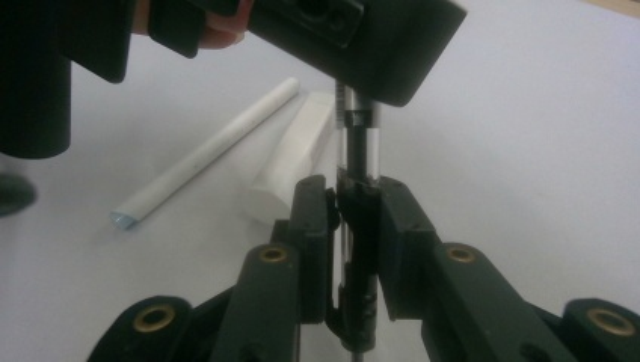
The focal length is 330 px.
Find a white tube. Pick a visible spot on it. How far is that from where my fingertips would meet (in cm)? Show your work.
Where the fingertips would meet: pixel (345, 200), depth ≈ 11.2 cm
White tube: pixel (130, 213), depth ≈ 16.6 cm
Ahead = object depth - fingertip depth = 16.6 - 11.2 = 5.4 cm
Right of the fingertips ≈ -10.5 cm
Down from the fingertips ≈ 1.0 cm
Distance = √(ahead² + right² + down²) = √(5.4² + (-10.5)² + 1.0²) = 11.8 cm
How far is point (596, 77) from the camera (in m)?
0.235
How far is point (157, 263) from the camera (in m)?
0.157
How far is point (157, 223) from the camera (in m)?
0.171
